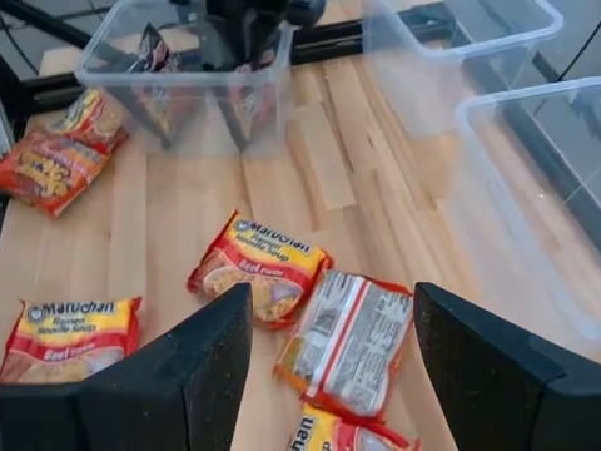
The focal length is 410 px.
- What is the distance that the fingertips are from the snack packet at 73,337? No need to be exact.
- Estimated at 0.41 m.
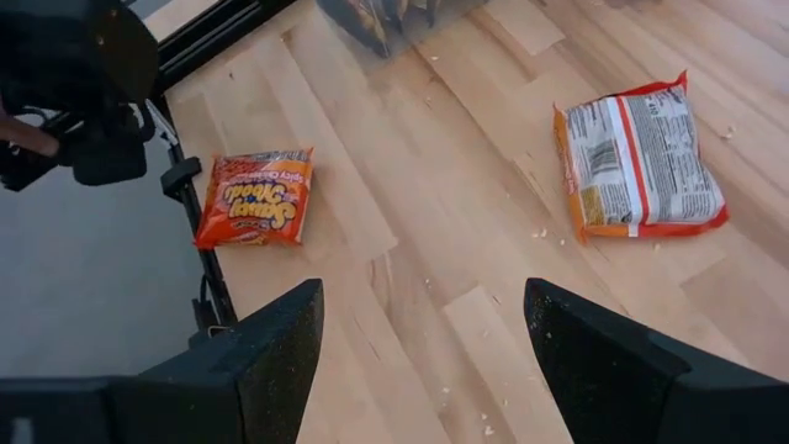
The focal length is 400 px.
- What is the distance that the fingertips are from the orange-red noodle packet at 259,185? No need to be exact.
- Estimated at 0.36 m.
